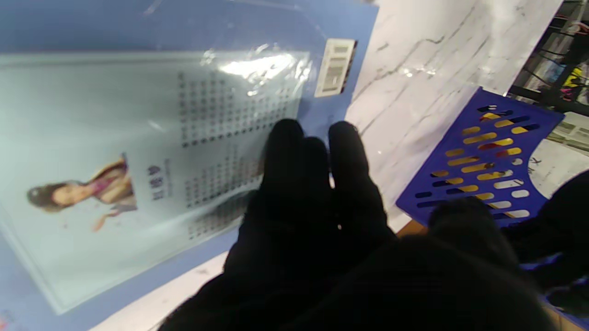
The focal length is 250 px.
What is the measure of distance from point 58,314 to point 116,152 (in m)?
0.077

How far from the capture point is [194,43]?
0.305ft

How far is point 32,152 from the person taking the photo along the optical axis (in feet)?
0.245

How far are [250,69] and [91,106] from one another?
0.206ft

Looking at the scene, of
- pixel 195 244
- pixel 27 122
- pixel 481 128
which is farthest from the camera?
pixel 481 128

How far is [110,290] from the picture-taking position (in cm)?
11.8

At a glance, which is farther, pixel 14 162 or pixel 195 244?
pixel 195 244

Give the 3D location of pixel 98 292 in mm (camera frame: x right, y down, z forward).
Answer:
(-86, 59, 113)

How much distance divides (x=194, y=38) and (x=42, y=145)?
0.197ft

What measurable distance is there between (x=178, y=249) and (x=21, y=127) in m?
0.089

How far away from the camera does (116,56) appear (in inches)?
3.08

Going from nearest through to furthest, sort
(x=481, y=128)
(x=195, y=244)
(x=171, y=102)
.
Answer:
1. (x=171, y=102)
2. (x=195, y=244)
3. (x=481, y=128)

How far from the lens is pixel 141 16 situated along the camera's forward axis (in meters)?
0.078

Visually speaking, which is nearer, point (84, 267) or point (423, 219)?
point (84, 267)

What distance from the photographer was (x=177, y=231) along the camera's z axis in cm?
13.0

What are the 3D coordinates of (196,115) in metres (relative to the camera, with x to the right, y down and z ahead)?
(-0.038, -0.021, 0.107)

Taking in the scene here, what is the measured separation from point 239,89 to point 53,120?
0.221 ft

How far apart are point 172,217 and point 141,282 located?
40 millimetres

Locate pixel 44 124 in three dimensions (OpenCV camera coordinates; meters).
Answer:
(-0.072, -0.012, 0.074)

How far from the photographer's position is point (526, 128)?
0.369 metres

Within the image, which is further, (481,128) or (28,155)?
(481,128)

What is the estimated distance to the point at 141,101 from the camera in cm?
8.9

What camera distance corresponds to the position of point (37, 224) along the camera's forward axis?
0.084 m
